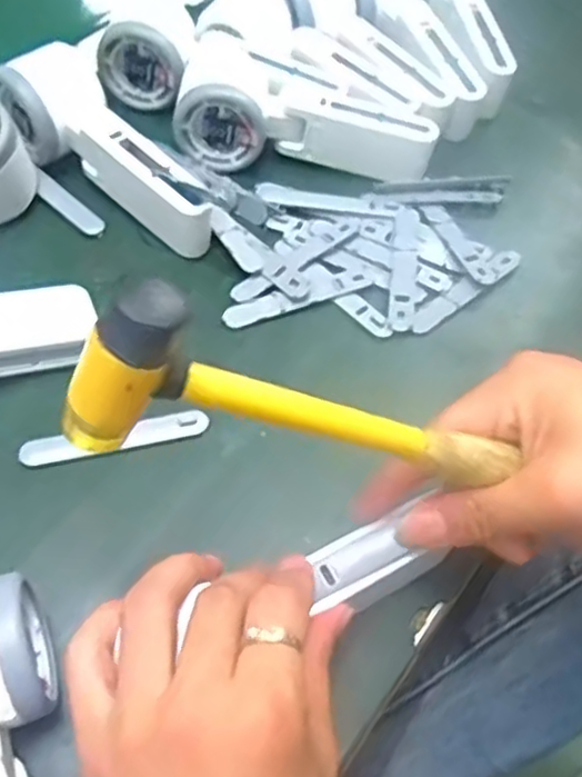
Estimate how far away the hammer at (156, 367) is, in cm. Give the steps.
Edge pixels: (62, 413), (520, 454)
Actual size across the line of sight: about 15.9 cm
Apparent size = sqrt((520 - 62)^2 + (454 - 413)^2) = 460 px
Focal length: about 730 px
Distance = focal length * actual size / apparent size = 730 * 15.9 / 460 = 25.2 cm
